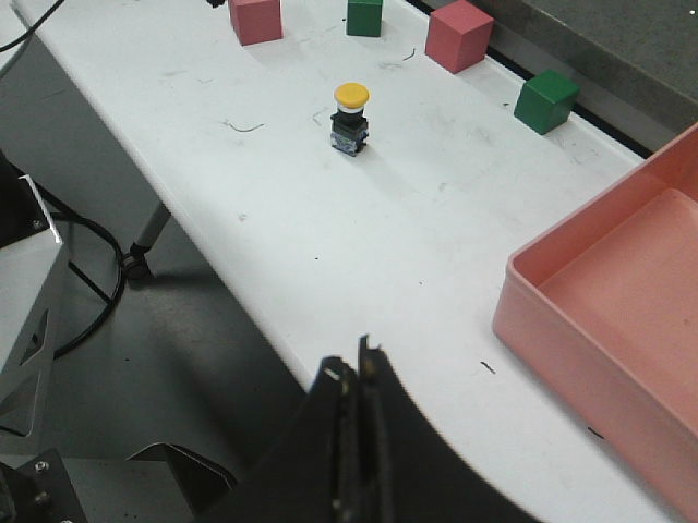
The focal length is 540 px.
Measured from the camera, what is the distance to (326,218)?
57.1 centimetres

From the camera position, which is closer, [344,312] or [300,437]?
[300,437]

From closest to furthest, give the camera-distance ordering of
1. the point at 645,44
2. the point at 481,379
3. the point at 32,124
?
the point at 481,379
the point at 645,44
the point at 32,124

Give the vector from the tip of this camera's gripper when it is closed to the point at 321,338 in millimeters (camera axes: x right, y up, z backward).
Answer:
(-25, -49, -371)

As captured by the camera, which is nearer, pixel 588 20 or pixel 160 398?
pixel 588 20

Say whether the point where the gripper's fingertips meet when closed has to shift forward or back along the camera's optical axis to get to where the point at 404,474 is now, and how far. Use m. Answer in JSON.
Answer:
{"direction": "back", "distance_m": 0.047}

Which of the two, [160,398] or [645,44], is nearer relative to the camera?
[645,44]

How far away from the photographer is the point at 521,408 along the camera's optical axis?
453mm

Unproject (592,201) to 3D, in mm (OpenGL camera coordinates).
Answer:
(210, 41, -459)

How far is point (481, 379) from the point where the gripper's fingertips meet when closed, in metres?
0.378

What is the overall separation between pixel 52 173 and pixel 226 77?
1.184 m

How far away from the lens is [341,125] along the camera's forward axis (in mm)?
604

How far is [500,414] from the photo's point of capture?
449 millimetres

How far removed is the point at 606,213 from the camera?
19.94 inches

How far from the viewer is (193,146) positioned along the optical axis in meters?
0.626

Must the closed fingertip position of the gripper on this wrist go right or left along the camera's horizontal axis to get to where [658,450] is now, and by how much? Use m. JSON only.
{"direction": "right", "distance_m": 0.220}

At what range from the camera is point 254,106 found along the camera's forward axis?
67.4 centimetres

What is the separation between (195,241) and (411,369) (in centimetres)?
25.7

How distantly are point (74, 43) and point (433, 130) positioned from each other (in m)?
0.500

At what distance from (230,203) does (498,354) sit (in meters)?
0.313

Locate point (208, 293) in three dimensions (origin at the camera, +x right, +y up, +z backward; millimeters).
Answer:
(-354, -116, -1391)

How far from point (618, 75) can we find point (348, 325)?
41.8cm

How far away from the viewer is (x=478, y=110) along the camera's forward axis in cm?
68.2

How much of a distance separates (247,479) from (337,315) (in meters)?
0.432

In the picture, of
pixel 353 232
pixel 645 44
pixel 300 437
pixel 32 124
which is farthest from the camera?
pixel 32 124

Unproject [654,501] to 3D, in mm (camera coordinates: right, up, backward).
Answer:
(236, -193, -412)

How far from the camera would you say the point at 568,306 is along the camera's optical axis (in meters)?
0.507
